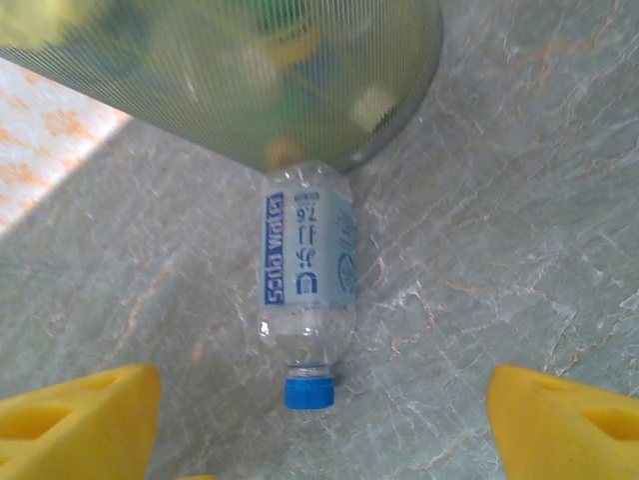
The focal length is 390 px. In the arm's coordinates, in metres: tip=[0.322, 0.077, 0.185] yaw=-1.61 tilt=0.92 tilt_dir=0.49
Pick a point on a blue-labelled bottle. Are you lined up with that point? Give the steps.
Blue-labelled bottle: at (307, 270)
Where the gripper would land if it went straight down: (485, 368)
Gap right in the image ≈ -0.087 m
Gap up in the image ≈ 0.059 m
Image right, in the arm's axes = (cos(yaw), sin(yaw)) = (cos(-1.61), sin(-1.61)) = (-0.039, -0.999)
Image up, in the arm's axes = (-sin(yaw), cos(yaw)) = (0.999, -0.039)
Move = gap right × image right + gap up × image up = -0.087 × (-0.039, -0.999) + 0.059 × (0.999, -0.039) = (0.062, 0.085) m
Goal = tip + move = (0.322, 0.077) + (0.062, 0.085) = (0.384, 0.162) m
Length of the move = √(0.062² + 0.085²) = 0.105 m
Lined up (within 0.02 m)? 0.105 ≥ 0.02, so no
